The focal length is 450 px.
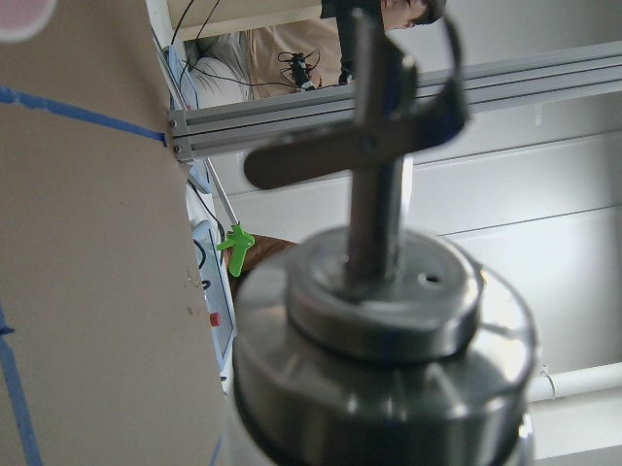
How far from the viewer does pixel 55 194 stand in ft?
0.993

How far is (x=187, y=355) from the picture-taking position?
518mm

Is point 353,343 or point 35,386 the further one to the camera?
point 35,386

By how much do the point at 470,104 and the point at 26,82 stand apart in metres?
0.504

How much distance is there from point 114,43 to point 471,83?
16.93 inches

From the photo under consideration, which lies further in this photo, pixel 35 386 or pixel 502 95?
pixel 502 95

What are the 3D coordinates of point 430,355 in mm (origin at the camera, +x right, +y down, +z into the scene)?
(34, 36, 129)

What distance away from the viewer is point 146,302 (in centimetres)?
42.5

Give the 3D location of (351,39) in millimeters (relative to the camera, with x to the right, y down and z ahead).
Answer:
(102, -504, 1176)

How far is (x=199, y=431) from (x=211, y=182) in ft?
2.352

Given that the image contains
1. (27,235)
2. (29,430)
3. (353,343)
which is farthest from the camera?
(27,235)

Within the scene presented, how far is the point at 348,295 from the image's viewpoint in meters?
0.140

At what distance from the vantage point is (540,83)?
59.3 centimetres

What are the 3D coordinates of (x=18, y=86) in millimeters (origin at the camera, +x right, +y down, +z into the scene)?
(-184, -91, 281)

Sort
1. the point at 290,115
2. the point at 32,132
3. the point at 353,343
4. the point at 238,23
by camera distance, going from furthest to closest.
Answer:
the point at 238,23 > the point at 290,115 > the point at 32,132 > the point at 353,343

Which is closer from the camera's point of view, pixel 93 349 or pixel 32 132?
pixel 32 132

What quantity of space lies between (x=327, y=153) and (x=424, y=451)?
8.9 centimetres

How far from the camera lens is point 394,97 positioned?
0.421ft

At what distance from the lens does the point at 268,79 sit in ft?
5.242

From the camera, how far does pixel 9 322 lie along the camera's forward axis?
0.236 m

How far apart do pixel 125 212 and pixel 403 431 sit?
36.0 centimetres

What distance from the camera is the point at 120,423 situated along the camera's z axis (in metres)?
0.336

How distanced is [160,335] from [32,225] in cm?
20.7
